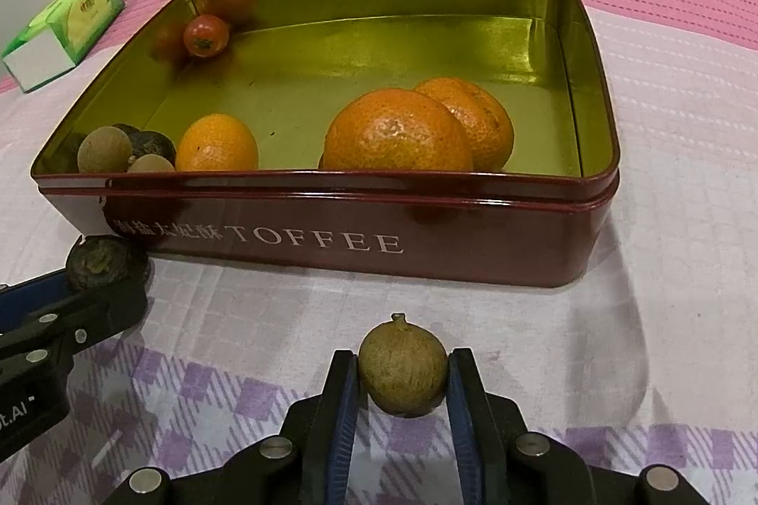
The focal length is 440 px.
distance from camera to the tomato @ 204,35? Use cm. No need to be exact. 23 centimetres
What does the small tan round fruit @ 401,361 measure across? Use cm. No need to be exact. 2 centimetres
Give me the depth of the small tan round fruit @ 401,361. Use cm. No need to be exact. 11 centimetres
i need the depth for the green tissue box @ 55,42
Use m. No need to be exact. 0.29 metres
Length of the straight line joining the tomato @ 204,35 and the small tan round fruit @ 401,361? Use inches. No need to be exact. 10 inches
